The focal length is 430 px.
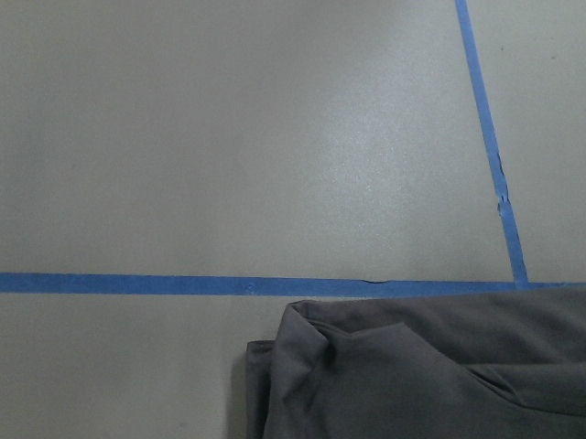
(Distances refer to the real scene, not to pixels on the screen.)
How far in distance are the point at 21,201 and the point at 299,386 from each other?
17.5 cm

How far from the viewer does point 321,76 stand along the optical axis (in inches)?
11.39

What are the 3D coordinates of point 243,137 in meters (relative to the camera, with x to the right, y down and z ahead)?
(-0.031, -0.052, 0.262)

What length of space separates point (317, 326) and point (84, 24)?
0.777 feet

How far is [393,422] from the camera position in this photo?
0.214m

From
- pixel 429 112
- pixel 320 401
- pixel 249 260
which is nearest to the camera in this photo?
pixel 320 401

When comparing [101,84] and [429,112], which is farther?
[429,112]

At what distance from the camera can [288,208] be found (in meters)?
0.250

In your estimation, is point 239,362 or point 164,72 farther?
point 164,72

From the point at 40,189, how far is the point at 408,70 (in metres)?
0.249

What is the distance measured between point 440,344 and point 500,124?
16.7 cm

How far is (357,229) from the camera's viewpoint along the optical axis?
0.254m

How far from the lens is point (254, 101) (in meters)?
0.273

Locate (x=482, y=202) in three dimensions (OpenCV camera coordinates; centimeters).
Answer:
(12.3, -1.3, 27.8)

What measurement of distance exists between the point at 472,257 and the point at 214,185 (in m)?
0.163

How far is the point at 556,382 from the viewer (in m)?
0.228

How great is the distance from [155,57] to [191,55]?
0.023 metres

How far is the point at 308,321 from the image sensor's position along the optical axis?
0.738 ft

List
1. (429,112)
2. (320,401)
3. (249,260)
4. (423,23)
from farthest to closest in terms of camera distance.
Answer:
(423,23)
(429,112)
(249,260)
(320,401)

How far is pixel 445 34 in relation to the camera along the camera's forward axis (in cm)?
32.5

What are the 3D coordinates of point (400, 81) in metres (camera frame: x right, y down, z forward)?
(0.076, -0.099, 0.300)

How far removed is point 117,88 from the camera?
259mm

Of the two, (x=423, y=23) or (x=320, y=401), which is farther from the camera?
(x=423, y=23)
